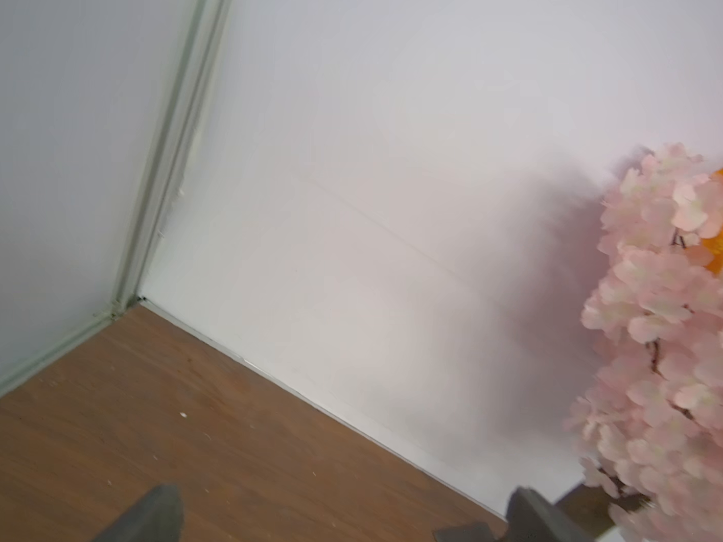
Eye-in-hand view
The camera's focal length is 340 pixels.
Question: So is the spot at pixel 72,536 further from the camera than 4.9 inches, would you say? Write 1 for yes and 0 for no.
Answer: 1

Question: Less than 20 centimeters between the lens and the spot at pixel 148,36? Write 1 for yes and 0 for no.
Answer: 0

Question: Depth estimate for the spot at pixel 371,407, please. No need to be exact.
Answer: It's 61 centimeters away.

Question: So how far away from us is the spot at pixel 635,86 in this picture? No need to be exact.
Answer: Maybe 46 centimeters.

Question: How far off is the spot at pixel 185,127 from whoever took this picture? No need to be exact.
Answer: I'd estimate 48 centimeters.

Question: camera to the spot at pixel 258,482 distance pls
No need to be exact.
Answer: It's about 43 centimeters away.

